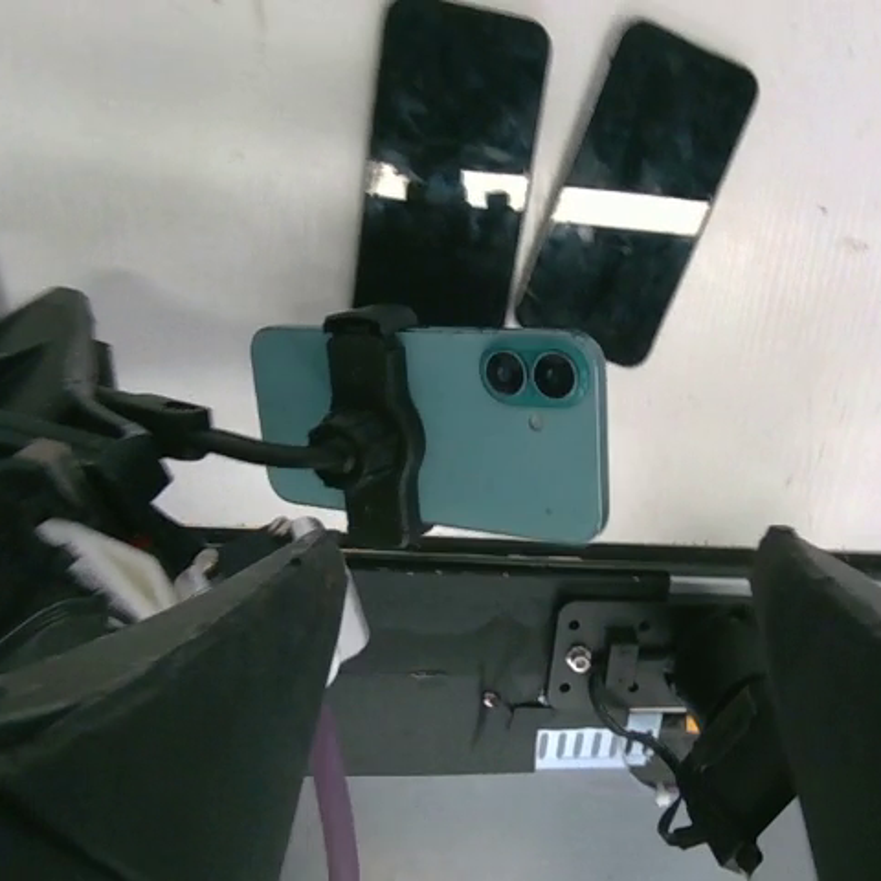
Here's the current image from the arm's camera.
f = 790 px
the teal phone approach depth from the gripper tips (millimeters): 93
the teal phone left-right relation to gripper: left
